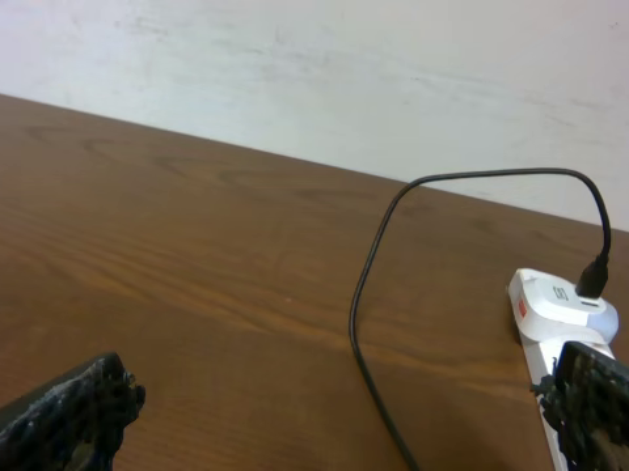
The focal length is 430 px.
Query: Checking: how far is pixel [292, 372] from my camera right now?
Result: Pixel [292, 372] has a depth from the camera of 29.7cm.
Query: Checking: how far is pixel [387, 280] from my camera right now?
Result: Pixel [387, 280] has a depth from the camera of 39.7cm.
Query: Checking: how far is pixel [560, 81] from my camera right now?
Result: Pixel [560, 81] has a depth from the camera of 48.6cm.
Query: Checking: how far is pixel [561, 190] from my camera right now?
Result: Pixel [561, 190] has a depth from the camera of 54.8cm.
